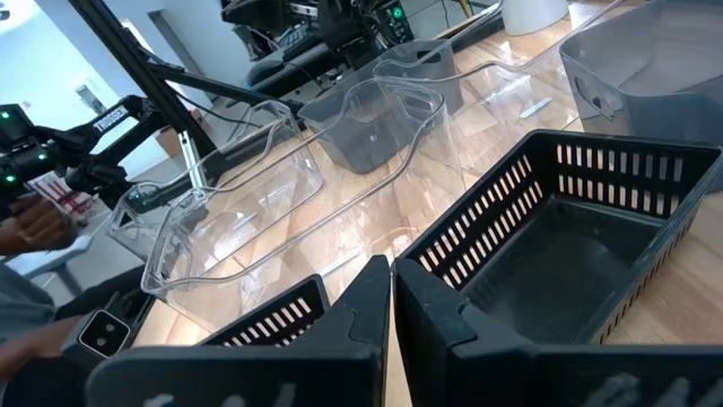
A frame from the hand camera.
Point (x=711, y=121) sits 7.8 inches from the camera.
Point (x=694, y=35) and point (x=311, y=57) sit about 33.0 inches from each other.
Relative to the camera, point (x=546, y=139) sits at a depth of 10.0 inches.
